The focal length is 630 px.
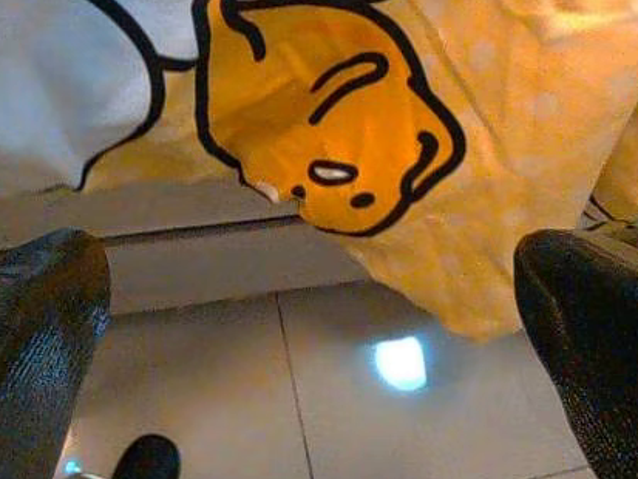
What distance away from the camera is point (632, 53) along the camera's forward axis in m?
0.22

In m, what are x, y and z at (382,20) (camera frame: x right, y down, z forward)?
(0.025, -0.087, 0.247)

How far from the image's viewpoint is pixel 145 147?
0.27 m

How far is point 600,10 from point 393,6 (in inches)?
2.86

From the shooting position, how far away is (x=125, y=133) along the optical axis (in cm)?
25.7

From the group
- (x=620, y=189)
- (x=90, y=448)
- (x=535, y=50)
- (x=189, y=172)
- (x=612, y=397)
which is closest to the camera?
(x=612, y=397)

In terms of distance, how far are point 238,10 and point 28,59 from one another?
0.252 feet

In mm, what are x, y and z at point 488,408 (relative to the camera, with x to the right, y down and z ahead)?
(193, 192, 755)

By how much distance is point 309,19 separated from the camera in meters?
0.24

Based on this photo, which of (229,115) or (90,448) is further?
(90,448)

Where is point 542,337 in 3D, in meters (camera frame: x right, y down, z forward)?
(0.034, 0.015, 0.101)

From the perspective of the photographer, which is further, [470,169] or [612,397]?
[470,169]

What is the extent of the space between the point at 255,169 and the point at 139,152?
0.06m

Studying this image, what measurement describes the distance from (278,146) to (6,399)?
0.23 m

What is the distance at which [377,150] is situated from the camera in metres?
0.28

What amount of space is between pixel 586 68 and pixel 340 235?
138mm

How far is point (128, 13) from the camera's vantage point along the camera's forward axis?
0.21 m

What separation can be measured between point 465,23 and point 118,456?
1.902ft

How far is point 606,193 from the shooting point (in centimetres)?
36.6

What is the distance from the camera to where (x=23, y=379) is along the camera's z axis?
6.8 centimetres

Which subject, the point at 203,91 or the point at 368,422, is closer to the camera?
the point at 203,91

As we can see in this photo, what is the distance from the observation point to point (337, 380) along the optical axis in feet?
2.39

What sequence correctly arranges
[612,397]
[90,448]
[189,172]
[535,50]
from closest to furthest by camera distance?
[612,397]
[535,50]
[189,172]
[90,448]
